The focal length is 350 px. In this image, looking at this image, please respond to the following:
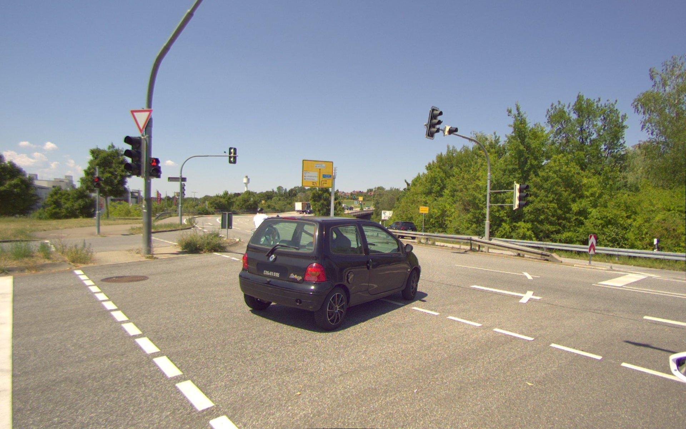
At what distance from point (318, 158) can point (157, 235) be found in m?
31.7

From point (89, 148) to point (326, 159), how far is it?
26855 mm

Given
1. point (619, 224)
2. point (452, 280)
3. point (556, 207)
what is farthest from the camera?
point (556, 207)

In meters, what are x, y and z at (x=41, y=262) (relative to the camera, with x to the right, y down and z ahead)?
(-6.69, 0.97, 7.75)

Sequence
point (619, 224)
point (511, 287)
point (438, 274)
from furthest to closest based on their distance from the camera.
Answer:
point (619, 224) > point (438, 274) > point (511, 287)

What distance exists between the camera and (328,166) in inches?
1901

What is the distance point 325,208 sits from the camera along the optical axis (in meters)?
59.8

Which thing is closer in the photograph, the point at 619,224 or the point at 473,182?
the point at 619,224

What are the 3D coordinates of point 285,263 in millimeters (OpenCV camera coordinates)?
(-708, 521, 4130)

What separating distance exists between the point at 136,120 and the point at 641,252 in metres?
22.5

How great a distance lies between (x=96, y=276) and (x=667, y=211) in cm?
2654

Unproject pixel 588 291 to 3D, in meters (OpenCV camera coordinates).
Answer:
(5.44, 1.60, 7.90)

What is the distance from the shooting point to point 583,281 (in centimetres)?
916

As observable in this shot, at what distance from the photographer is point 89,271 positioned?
25.0 feet

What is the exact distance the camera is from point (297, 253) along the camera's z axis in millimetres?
3948

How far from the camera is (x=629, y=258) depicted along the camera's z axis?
691 inches

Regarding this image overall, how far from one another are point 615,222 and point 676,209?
3.17 meters

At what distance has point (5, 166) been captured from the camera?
108 feet

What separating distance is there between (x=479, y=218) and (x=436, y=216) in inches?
313

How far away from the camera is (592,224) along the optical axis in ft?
68.8

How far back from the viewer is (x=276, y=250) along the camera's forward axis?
415 cm

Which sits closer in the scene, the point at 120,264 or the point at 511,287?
the point at 511,287

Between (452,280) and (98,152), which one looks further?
(98,152)
